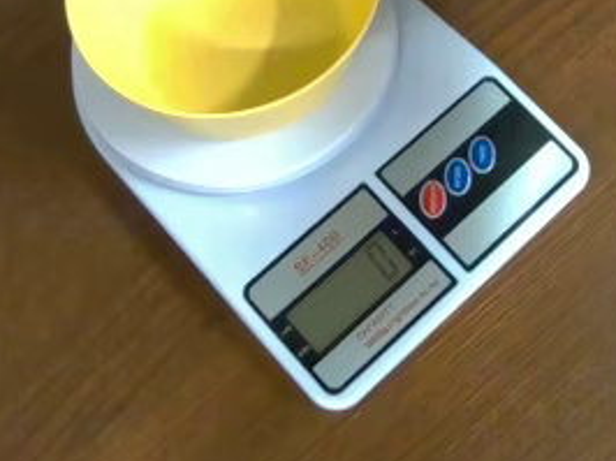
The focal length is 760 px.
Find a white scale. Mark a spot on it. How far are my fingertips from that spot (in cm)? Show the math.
Where the fingertips would meet: pixel (309, 455), depth ≈ 9.5 cm
White scale: pixel (348, 218), depth ≈ 30.8 cm
Forward = object depth - fingertip depth = 30.8 - 9.5 = 21.3 cm
Right of the fingertips ≈ 1.4 cm
Down from the fingertips ≈ -2.2 cm
Total distance = sqrt(forward^2 + right^2 + down^2) = sqrt(21.3^2 + 1.4^2 + (-2.2)^2) = 21.5 cm
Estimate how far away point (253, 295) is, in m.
0.30
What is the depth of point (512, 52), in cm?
35.3
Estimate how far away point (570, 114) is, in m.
0.34
